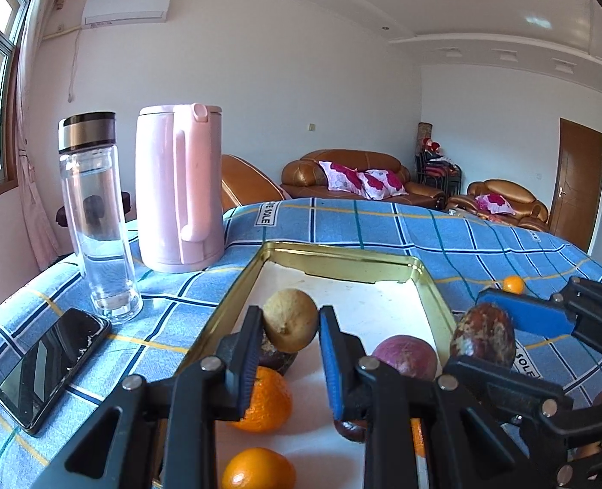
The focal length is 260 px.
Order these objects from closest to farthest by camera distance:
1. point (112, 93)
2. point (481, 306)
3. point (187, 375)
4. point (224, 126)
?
point (187, 375) < point (481, 306) < point (112, 93) < point (224, 126)

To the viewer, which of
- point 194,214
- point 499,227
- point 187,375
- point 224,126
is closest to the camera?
point 187,375

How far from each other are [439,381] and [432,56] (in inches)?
197.27

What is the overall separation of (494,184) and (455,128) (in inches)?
47.95

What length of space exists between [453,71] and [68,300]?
17.088ft

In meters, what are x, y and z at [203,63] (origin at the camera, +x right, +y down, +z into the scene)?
(-0.874, -1.682, 1.872)

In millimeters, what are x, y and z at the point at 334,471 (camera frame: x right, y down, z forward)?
(22, 136, 113)

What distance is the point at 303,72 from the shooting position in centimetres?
250.3

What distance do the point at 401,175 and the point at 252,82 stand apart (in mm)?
2335

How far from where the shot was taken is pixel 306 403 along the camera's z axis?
164mm

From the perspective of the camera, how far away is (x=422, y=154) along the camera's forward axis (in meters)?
3.696

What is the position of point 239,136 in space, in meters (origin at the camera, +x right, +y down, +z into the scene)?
(-0.596, -1.071, 2.389)

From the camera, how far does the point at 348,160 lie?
2.956 meters

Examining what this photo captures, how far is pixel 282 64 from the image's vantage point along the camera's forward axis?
2.328m

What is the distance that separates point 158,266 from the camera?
33.2 cm

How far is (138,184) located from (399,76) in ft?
14.629

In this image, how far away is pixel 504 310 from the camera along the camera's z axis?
0.310 feet

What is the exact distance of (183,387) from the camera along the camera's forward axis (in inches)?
2.47

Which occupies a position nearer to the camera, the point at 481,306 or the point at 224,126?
the point at 481,306

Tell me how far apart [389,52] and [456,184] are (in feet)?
7.745

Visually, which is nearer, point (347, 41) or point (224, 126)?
point (224, 126)

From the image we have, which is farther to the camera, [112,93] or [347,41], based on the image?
[347,41]

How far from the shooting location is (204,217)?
0.914 ft
